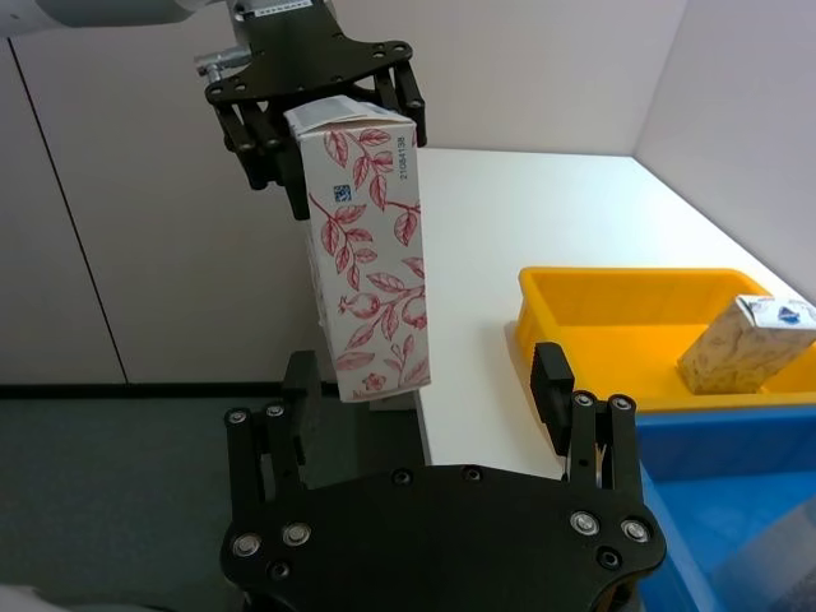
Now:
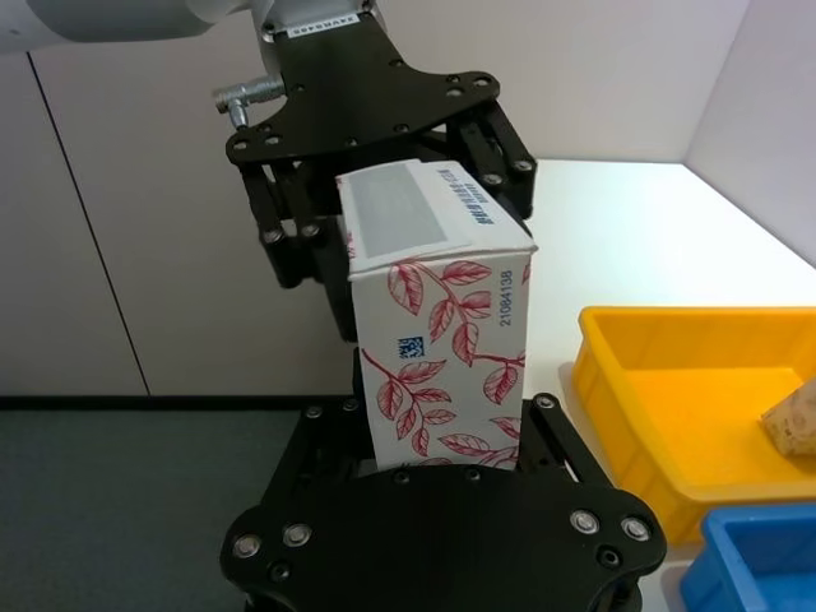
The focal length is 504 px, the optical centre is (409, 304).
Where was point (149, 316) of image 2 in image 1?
[128, 304]
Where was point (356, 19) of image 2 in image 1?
[309, 3]
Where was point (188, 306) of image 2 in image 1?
[166, 293]
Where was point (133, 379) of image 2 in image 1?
[112, 368]
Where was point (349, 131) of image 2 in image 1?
[298, 81]
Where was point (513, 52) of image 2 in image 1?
[471, 51]
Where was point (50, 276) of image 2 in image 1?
[30, 263]
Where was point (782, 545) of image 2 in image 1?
[674, 449]
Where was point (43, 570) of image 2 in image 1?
[24, 550]
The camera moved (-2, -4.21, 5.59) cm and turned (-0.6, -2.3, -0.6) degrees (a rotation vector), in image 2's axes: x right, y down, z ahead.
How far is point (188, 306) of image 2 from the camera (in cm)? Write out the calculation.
Same point in image 1: (166, 293)
Lens distortion: small
Corrected for the turn = (166, 293) rotated by (0.6, 2.3, 0.6) degrees = (191, 286)
Disparity in y = 286 - 306 = -20 px
Pixels from centre = 286 - 304 = -18 px
Depth = (focal length * move down - pixels from centre * move ahead) / disparity = (504 * (-4.21) - (-18) * 5.59) / (-20) = (-2121.84 - (-100.62)) / (-20) = -2021.22 / (-20) = 101.1 cm
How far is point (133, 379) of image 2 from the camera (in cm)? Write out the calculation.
Same point in image 1: (112, 368)
Lens distortion: small
Corrected for the turn = (112, 368) rotated by (0.6, 2.3, 0.6) degrees = (138, 358)
Disparity in y = 358 - 379 = -21 px
Pixels from centre = 358 - 304 = 54 px
Depth = (focal length * move down - pixels from centre * move ahead) / disparity = (504 * (-4.21) - 54 * 5.59) / (-21) = (-2121.84 - 301.86) / (-21) = -2423.7 / (-21) = 115.4 cm
